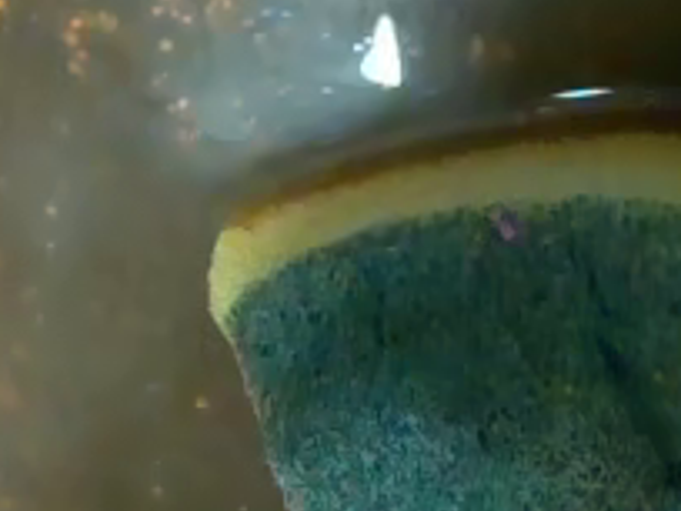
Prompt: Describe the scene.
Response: A sponge with a dark green scouring side and a yellow edge fills the lower right of the view. It is on a shiny, brownish-grey surface with bright reflections near the top and small glinting specks.

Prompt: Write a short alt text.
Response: Close-up of a green and yellow scrubbing sponge on a shiny brownish-grey surface.

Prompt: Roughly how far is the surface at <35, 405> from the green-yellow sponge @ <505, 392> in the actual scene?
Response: 6.5 centimetres or so.

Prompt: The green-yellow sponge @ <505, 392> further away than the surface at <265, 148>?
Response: no

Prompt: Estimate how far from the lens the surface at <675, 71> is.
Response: About 11.2 centimetres.

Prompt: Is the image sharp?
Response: No, it is soft and blurry, with low detail.

